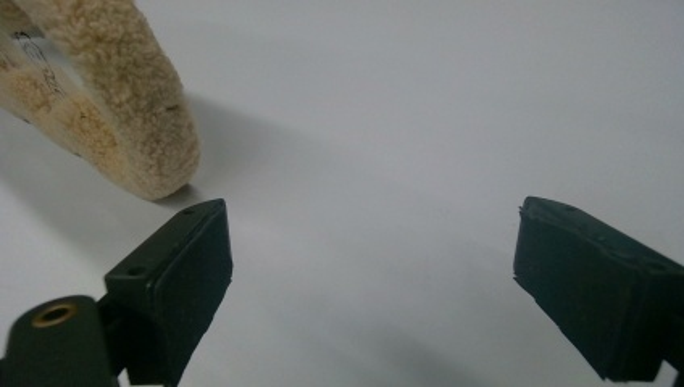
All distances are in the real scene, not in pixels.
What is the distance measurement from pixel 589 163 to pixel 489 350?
0.123m

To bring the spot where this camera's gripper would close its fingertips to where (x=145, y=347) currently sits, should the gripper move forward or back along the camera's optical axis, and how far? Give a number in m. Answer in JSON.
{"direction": "back", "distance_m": 0.049}

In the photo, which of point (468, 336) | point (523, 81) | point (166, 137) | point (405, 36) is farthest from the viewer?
point (405, 36)

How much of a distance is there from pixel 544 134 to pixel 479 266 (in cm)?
10.3

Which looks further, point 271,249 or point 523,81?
point 523,81

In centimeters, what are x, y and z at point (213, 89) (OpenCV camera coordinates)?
(-10.3, -8.3, 28.1)

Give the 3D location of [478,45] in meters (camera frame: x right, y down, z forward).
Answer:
(0.110, -0.119, 0.281)

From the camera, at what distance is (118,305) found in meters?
0.062

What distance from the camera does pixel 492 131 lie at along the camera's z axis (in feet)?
0.700

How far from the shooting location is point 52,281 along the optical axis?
0.175 metres

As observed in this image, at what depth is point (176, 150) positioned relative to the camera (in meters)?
0.169

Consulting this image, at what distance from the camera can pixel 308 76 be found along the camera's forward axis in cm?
27.9

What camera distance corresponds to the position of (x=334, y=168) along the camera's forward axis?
20.7cm

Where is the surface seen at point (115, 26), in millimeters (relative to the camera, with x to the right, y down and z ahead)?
(-83, -62, 128)

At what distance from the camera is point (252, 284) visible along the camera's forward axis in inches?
6.37

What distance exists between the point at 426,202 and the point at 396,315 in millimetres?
63

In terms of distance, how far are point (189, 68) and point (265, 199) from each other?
18.7 centimetres

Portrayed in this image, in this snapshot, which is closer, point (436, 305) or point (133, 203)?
point (436, 305)

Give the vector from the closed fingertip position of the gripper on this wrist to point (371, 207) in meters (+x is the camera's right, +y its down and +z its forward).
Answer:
(0.007, 0.001, 0.072)

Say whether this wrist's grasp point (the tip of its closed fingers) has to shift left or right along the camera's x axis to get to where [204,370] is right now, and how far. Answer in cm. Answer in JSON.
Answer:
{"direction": "left", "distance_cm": 6.3}

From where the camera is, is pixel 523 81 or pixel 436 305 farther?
pixel 523 81

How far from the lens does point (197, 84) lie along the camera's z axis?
289 mm

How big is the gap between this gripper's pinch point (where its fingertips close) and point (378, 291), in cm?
5.5

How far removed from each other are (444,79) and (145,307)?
245 mm

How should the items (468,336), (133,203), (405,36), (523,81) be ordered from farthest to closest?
(405,36), (523,81), (133,203), (468,336)

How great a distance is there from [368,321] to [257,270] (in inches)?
2.29

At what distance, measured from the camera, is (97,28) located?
0.411 ft
